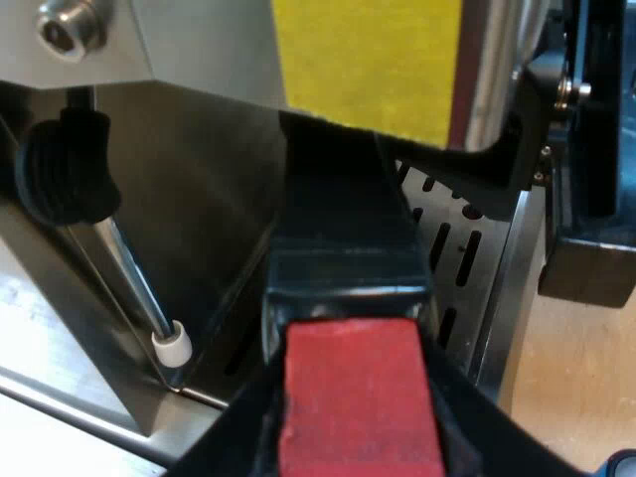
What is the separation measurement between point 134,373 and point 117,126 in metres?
0.094

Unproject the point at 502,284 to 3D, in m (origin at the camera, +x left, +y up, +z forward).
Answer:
(-0.081, -0.014, 0.277)

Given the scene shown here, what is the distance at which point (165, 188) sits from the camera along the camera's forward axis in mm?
208

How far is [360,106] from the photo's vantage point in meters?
0.075

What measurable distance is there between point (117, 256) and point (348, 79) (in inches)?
5.11

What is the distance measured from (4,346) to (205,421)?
0.268 feet

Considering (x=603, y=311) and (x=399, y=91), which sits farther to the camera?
(x=603, y=311)

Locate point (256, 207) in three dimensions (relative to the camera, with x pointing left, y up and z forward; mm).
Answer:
(32, 22, 283)

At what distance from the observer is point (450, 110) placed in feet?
0.232

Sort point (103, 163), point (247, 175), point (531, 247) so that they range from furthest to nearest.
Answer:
point (531, 247) > point (247, 175) > point (103, 163)

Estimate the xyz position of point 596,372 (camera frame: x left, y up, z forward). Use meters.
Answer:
(-0.137, -0.060, 0.307)

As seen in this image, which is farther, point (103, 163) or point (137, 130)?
point (137, 130)

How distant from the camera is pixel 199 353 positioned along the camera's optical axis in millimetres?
254

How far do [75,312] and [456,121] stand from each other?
0.152 metres

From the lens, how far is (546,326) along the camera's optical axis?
1.070 ft

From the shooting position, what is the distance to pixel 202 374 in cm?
24.9

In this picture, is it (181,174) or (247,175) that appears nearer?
(181,174)

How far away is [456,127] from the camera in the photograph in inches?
2.84

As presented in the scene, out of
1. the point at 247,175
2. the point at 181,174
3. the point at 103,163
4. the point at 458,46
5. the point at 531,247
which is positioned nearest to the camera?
the point at 458,46

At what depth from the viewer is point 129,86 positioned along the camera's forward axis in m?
0.178

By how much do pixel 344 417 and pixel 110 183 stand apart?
109mm

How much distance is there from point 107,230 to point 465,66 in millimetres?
132

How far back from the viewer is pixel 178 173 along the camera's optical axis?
0.213 meters
